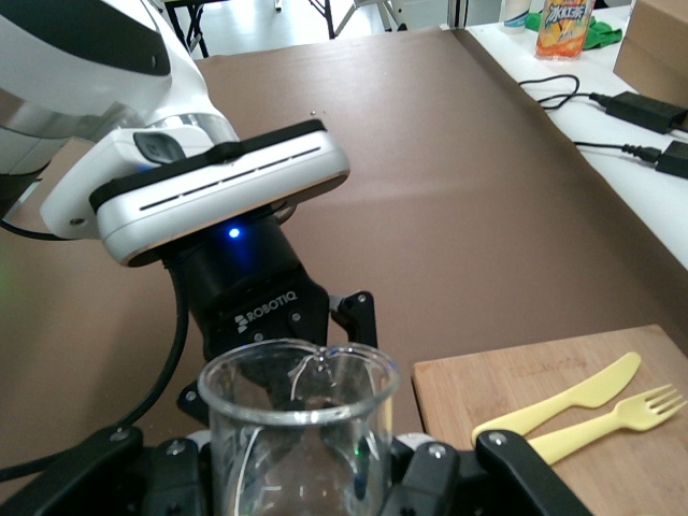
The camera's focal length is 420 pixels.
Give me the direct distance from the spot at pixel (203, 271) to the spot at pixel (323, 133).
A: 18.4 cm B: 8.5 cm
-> B: 8.5 cm
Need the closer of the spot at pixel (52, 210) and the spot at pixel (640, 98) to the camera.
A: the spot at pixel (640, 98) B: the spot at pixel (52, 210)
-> B: the spot at pixel (52, 210)
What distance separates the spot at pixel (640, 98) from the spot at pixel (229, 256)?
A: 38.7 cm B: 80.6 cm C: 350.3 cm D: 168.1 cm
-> B: 80.6 cm
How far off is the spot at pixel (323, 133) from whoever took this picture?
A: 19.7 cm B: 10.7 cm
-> A: 19.7 cm
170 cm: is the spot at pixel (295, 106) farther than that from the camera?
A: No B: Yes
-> A: No
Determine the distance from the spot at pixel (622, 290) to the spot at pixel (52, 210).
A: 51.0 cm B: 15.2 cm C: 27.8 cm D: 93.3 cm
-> A: 51.0 cm
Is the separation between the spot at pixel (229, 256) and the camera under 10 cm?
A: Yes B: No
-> B: No
